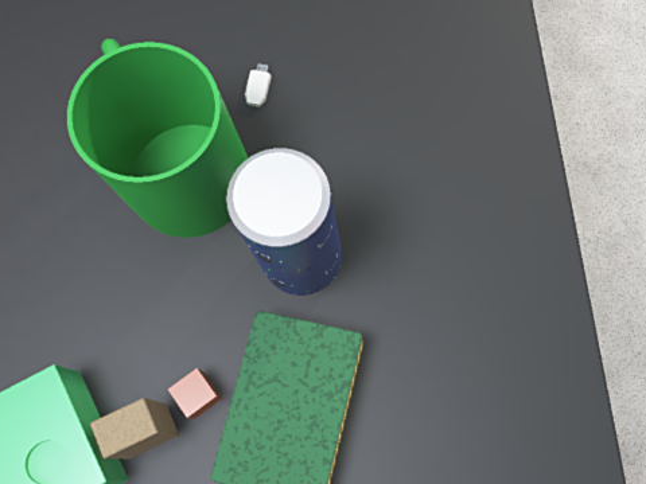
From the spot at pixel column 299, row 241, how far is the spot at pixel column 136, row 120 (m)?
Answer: 0.185 m.
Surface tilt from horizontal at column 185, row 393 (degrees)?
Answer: 0 degrees.
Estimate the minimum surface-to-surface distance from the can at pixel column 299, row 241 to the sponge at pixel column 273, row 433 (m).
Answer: 0.018 m.
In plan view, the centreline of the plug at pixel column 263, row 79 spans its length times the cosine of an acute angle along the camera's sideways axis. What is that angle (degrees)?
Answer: 79 degrees.
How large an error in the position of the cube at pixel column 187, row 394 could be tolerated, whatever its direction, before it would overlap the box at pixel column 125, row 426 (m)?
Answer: 0.009 m.
